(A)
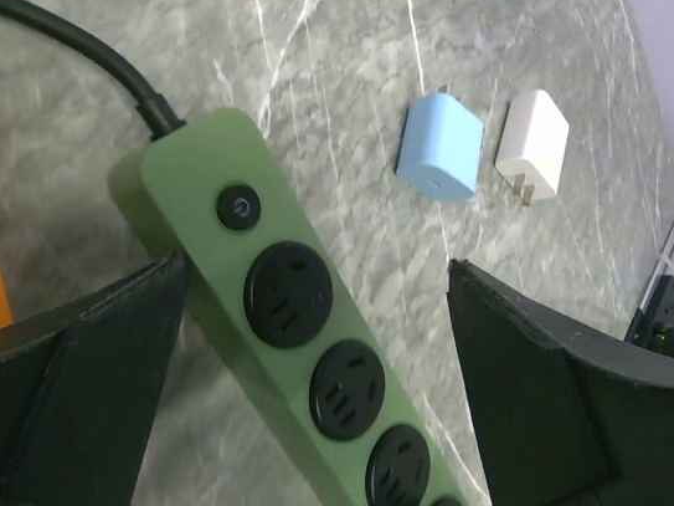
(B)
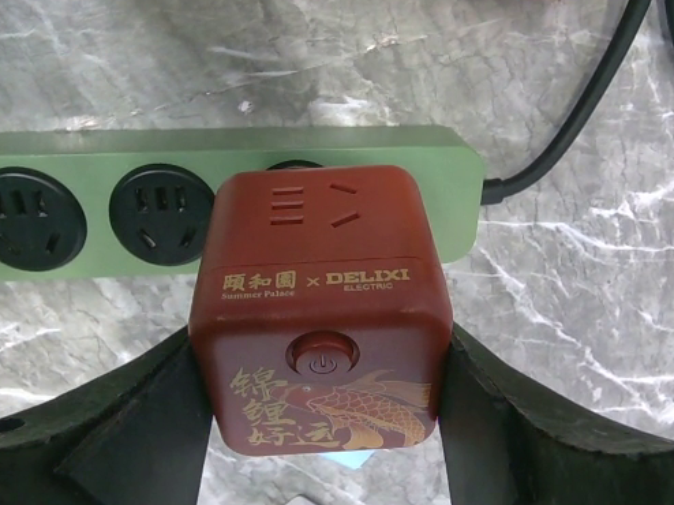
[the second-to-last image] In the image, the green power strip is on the left.
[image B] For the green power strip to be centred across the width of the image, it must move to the right.
